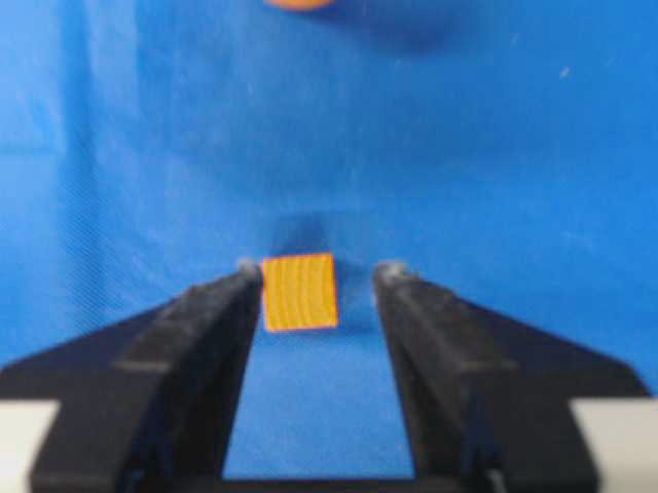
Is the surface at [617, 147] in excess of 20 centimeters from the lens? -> Yes.
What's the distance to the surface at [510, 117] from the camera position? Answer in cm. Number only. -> 25.5
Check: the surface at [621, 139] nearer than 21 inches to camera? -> Yes.
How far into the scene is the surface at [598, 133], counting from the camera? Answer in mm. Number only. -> 255
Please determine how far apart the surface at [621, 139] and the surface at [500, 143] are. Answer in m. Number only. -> 0.046
